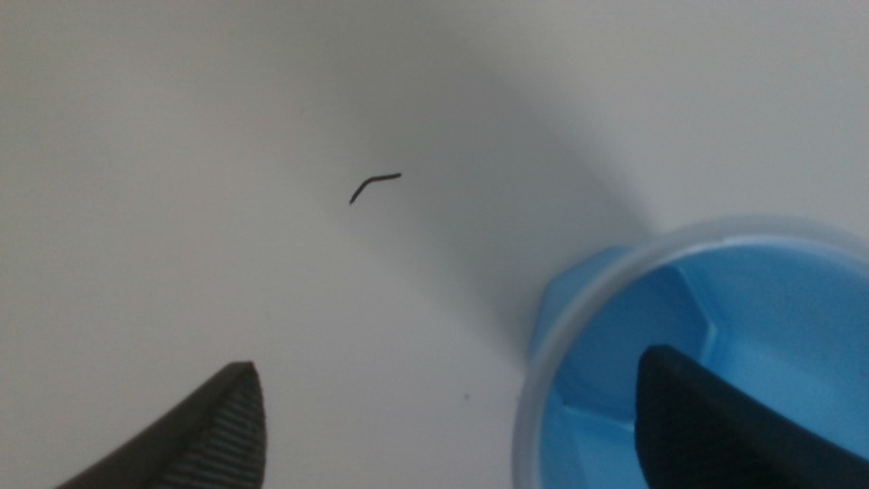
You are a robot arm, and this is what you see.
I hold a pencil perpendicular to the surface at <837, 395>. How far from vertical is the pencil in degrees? 18°
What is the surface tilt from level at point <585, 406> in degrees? 4°
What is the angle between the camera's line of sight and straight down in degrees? 2°
